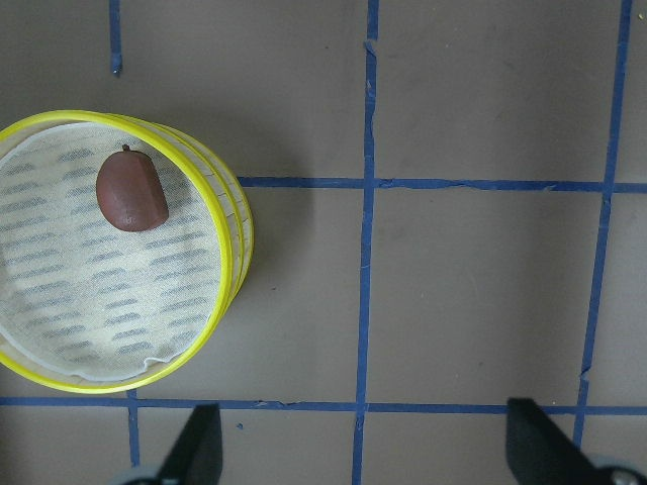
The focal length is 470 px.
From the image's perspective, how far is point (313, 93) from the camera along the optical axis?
0.450 metres

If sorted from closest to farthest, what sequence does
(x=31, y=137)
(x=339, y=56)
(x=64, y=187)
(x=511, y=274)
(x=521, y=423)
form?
(x=521, y=423) → (x=31, y=137) → (x=64, y=187) → (x=339, y=56) → (x=511, y=274)

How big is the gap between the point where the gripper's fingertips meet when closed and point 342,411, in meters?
0.368

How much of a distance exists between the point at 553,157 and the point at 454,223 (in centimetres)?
11.4

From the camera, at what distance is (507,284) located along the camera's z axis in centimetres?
48.1

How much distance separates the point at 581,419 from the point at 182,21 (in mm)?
576

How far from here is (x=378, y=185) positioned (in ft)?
1.524

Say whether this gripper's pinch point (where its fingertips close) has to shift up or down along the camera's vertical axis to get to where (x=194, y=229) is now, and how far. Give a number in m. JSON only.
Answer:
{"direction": "up", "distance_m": 0.068}

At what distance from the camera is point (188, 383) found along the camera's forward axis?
19.73 inches

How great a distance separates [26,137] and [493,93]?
403 millimetres

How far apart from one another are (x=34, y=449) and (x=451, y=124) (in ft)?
1.850

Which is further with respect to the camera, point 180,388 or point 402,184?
point 180,388

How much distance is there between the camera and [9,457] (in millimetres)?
519

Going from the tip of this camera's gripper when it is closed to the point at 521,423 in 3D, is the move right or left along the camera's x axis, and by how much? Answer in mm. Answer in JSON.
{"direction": "right", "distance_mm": 44}

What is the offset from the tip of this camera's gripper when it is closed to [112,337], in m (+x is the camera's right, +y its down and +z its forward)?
(-0.193, 0.024, 0.241)

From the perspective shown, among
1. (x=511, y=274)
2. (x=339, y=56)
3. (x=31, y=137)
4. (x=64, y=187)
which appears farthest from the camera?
(x=511, y=274)

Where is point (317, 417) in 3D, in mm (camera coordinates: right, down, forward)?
(-8, 189, 507)

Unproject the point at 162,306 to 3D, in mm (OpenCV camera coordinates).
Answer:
(-138, 54, 397)

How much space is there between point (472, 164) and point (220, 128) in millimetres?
248

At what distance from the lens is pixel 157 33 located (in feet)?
1.451

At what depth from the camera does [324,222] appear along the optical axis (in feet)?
1.546

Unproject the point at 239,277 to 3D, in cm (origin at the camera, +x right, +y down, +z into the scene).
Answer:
(-7.6, 3.1, 41.2)

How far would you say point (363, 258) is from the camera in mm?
477

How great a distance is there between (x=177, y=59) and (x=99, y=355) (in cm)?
27.9

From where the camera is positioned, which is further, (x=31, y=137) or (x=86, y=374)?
(x=86, y=374)

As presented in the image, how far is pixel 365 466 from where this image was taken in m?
0.517

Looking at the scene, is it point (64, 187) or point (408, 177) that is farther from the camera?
point (408, 177)
